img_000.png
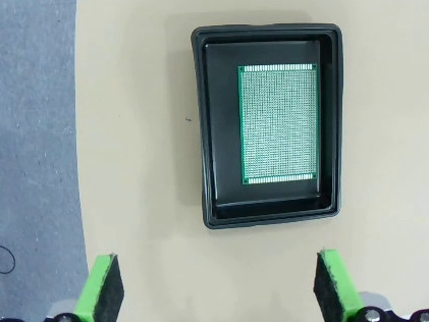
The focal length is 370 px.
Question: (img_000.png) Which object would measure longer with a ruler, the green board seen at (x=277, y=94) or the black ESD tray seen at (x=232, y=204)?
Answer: the black ESD tray

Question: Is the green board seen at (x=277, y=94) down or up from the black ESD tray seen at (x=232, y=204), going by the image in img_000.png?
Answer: up

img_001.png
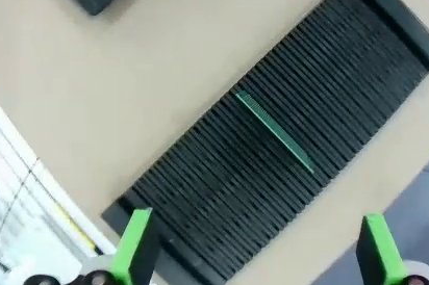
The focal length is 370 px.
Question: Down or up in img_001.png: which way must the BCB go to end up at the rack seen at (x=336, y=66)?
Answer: up

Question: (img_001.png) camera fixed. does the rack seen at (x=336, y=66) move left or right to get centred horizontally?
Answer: left

